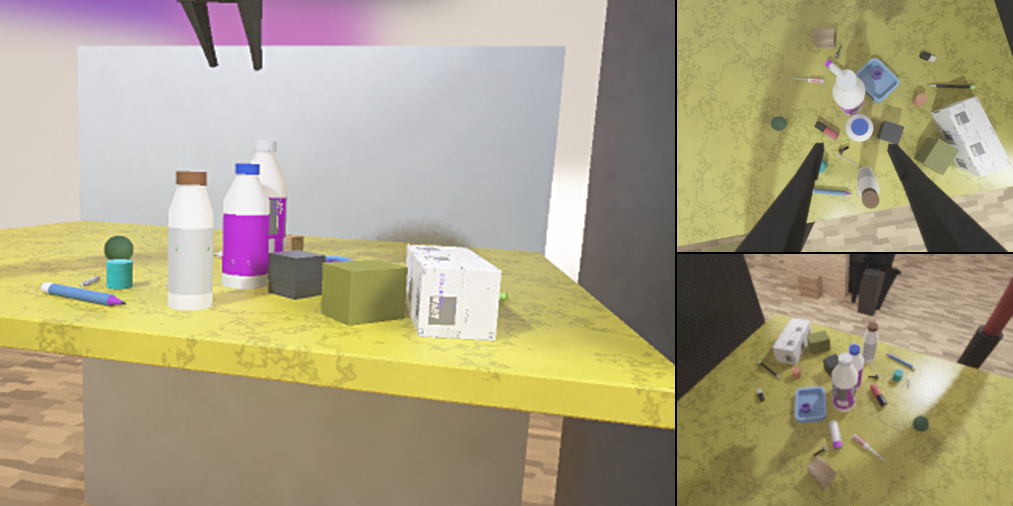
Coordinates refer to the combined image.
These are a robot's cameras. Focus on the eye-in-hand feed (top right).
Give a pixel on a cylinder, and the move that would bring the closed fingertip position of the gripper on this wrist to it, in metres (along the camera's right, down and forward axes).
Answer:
[823,166], offset (-0.065, 0.087, 0.227)

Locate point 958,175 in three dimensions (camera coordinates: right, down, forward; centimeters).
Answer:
(29.1, 12.9, 33.5)

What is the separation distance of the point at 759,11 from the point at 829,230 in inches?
56.05

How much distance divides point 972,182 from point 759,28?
2.436 ft

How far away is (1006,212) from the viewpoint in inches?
38.59

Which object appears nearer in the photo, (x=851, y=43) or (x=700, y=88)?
(x=851, y=43)

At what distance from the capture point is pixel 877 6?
1.232 feet

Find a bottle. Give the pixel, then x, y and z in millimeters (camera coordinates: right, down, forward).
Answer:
[859, 127], at (24, 3, 219)

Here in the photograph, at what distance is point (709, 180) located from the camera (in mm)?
400

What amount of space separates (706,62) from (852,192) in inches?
23.91

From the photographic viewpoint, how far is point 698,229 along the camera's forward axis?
396 mm

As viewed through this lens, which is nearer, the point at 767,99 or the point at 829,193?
the point at 829,193

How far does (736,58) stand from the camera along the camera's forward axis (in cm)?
41.0

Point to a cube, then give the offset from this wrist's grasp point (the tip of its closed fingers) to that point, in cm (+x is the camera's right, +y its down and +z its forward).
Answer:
(890, 132), offset (9.9, -0.2, 19.9)

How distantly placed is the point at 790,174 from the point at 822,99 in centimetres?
23.6

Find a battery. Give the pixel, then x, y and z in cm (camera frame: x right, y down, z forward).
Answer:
(826, 130), at (-4.9, 1.2, 35.2)

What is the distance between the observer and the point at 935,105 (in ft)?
1.143

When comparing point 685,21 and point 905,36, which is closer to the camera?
point 905,36

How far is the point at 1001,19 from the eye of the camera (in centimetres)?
40.7

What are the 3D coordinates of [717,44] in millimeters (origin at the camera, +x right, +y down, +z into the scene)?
(-408, -262, 419)

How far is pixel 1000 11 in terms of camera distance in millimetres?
404

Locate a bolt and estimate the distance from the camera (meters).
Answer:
(842, 150), 0.354 meters
